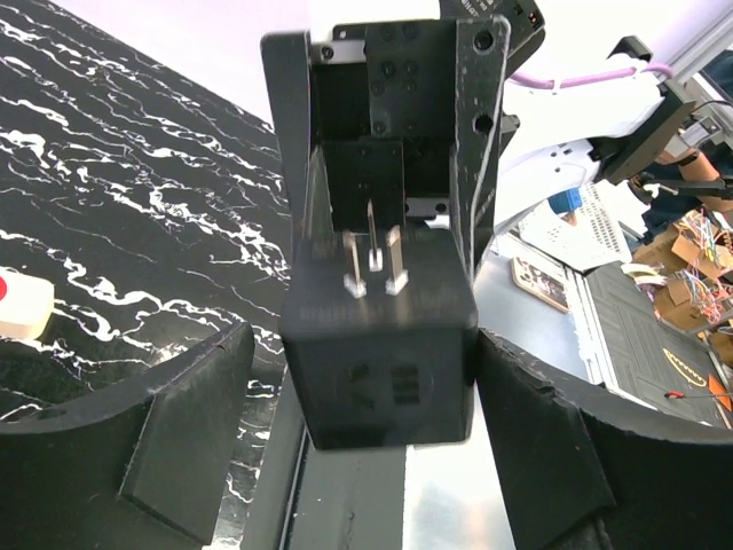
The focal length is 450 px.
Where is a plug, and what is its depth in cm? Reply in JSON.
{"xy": [380, 340], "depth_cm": 13.1}
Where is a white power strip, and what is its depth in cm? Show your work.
Location: (26, 297)
Opposite edges: (27, 276), (27, 338)
Span in the image = 338 − 276 = 62 px
True span ≈ 5.3 cm
Depth = focal length × true span ÷ span in the image = 450 × 5.3 ÷ 62 = 38.5 cm
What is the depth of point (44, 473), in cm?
5.3
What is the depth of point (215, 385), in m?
0.11
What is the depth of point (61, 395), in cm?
37.0
